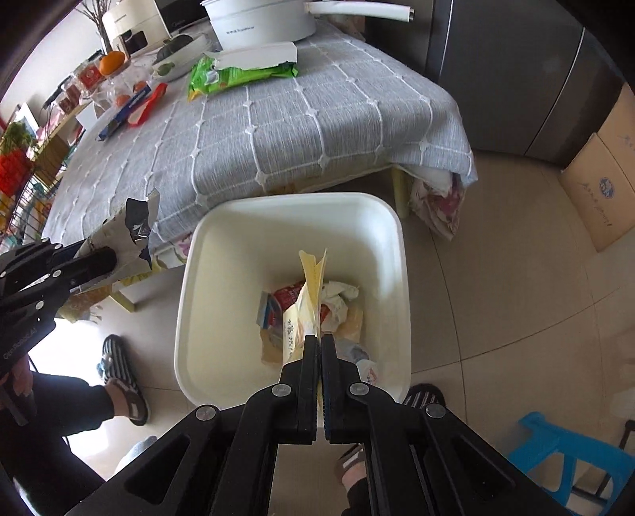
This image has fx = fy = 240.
Tell me the distance from the viewpoint to the spot at (266, 85). Reply in plain English.
About 266 mm from the camera.
Of the spot at (324, 137) and the spot at (315, 376), which sits deeper in the scene? Reply in plain English.
Looks like the spot at (324, 137).
does the spot at (503, 189) sit closer to the lens than the spot at (231, 113) does
Return a boolean.
false
The spot at (315, 376) and the spot at (425, 259): distance? Reply in plain English.
462 mm
